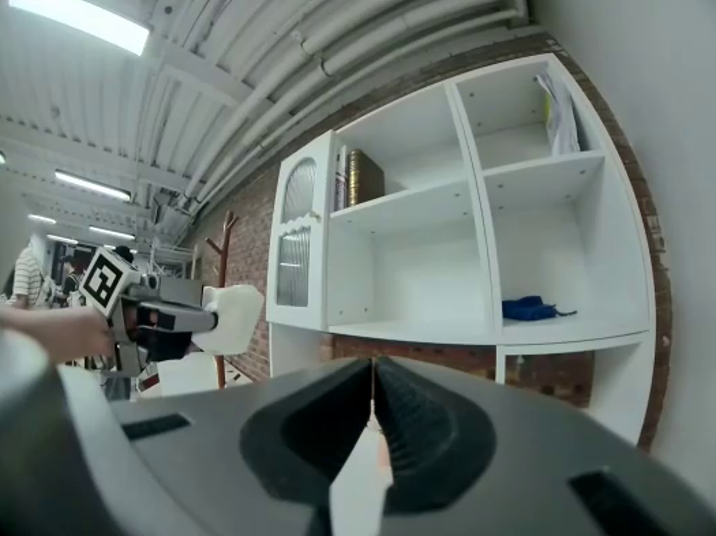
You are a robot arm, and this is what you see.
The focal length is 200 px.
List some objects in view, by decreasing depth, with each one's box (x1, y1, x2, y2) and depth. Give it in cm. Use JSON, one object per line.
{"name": "wooden coat rack", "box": [206, 211, 239, 389], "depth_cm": 84.8}
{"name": "brown book", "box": [348, 149, 385, 206], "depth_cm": 63.5}
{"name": "white shelf cabinet", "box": [267, 55, 655, 442], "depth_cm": 35.8}
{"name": "blue cloth", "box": [502, 296, 577, 322], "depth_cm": 34.6}

